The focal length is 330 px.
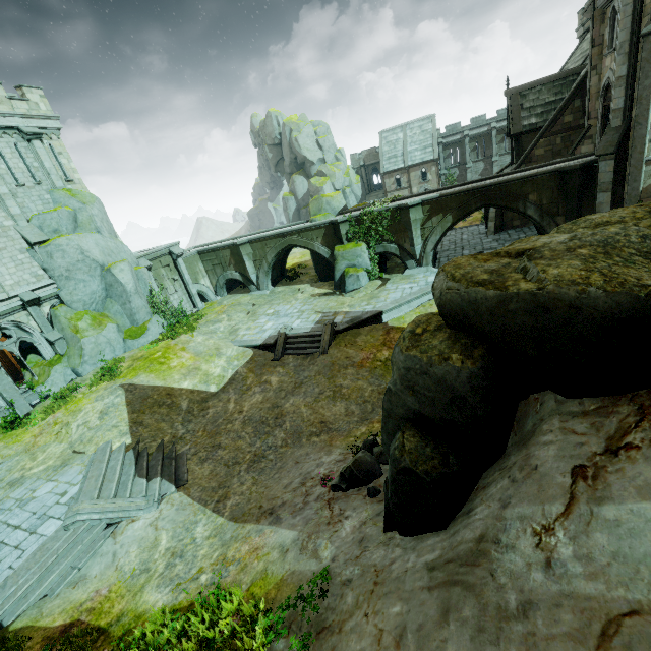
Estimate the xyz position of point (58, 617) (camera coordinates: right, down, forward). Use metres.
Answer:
(-6.77, 7.42, 8.26)

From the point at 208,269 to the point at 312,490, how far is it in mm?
26047

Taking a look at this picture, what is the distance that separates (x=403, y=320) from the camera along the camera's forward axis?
19375mm

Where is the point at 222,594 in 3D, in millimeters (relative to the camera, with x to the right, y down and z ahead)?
(-2082, 5424, 6562)

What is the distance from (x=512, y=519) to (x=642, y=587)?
1.20 m

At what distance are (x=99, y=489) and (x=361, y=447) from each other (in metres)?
9.50

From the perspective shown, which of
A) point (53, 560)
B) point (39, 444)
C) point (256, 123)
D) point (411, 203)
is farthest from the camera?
point (256, 123)

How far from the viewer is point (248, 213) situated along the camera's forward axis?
75.8 metres

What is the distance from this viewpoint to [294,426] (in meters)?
13.9

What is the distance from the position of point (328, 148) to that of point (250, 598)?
195 feet

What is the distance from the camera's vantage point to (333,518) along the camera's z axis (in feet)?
24.8

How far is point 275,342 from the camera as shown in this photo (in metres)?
19.6

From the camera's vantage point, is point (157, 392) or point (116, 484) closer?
point (116, 484)

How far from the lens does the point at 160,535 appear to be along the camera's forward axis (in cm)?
1019

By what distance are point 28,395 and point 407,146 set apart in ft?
175

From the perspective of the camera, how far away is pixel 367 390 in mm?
15062

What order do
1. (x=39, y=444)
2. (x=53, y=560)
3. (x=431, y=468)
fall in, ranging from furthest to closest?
(x=39, y=444), (x=53, y=560), (x=431, y=468)

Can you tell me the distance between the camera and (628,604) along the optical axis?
2463 mm

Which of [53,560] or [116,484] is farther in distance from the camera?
[116,484]

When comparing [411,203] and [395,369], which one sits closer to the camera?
[395,369]

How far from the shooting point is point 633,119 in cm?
1673

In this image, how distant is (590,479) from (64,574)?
43.4 feet

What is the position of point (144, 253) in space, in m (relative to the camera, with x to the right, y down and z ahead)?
(-13.76, -5.47, 24.81)
